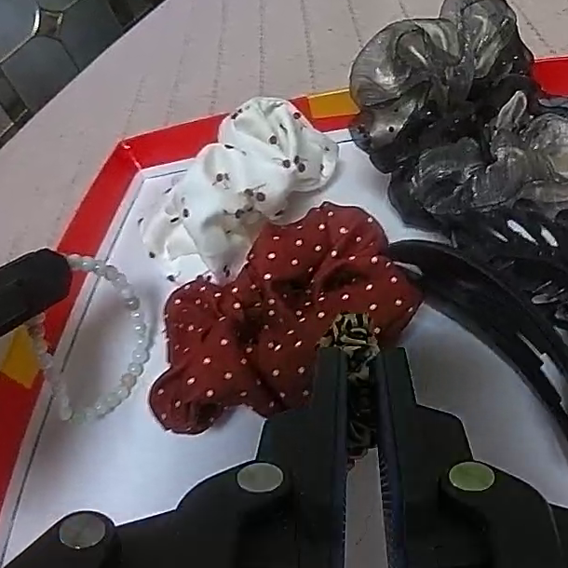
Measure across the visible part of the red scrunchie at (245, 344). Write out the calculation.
Physical size ~ 9.3 cm
Opposite edges: (150, 405), (386, 246)
Size in pixels = sqrt((386 - 150)**2 + (405 - 246)**2) = 285 px
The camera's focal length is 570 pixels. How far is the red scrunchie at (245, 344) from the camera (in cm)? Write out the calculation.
Distance = focal length * physical size / size in pixels = 570 * 9.3 / 285 = 18.6 cm
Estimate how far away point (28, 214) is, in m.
0.348
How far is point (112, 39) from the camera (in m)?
0.876
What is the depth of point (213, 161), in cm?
20.9
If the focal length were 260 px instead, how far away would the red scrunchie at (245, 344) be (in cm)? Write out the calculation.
Distance = focal length * physical size / size in pixels = 260 * 9.3 / 285 = 8.5 cm
